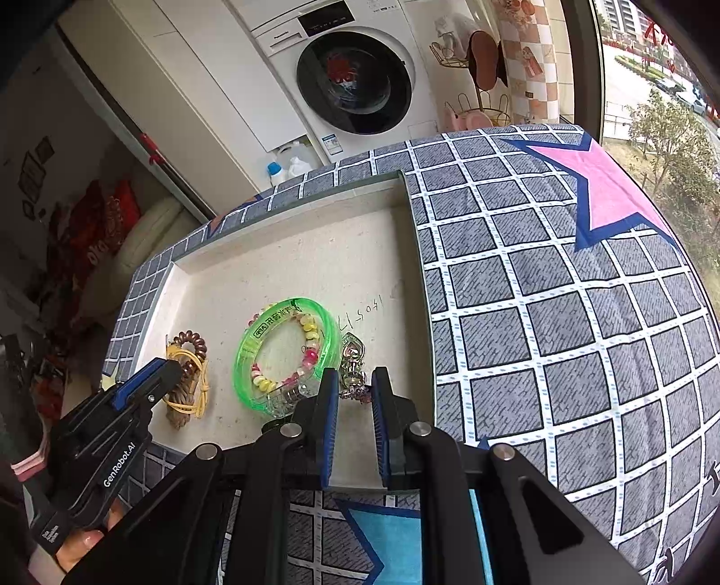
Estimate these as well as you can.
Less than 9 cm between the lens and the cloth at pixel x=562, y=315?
No.
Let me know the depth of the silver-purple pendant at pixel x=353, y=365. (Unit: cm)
15.6
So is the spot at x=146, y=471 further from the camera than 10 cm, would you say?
Yes.
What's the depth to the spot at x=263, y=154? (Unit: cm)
117.7
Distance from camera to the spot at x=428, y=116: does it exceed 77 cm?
Yes.
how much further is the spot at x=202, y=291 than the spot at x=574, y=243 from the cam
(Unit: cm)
13.5
